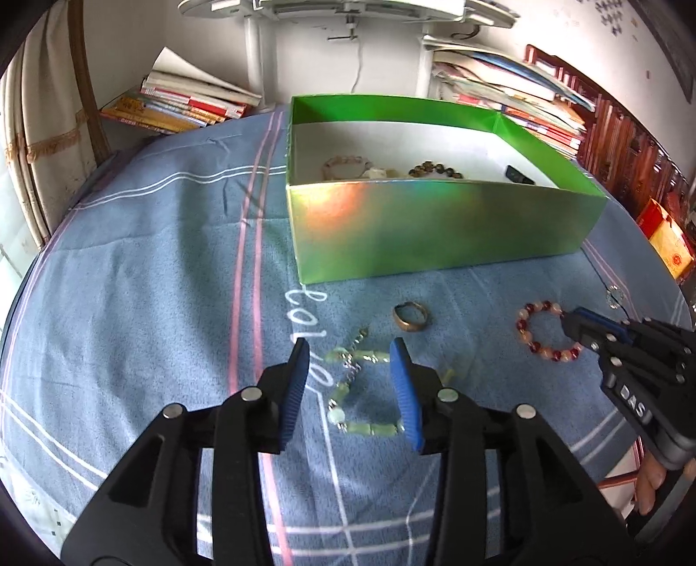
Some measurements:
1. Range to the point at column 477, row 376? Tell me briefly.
It's 13.3 centimetres away.
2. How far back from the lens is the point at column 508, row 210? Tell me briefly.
The point at column 508, row 210 sits about 14.4 centimetres away.
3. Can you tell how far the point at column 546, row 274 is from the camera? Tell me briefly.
I'd estimate 18.4 centimetres.
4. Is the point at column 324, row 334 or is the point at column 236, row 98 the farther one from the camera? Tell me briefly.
It would be the point at column 236, row 98.
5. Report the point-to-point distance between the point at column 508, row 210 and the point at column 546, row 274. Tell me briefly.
9.0 centimetres or so.
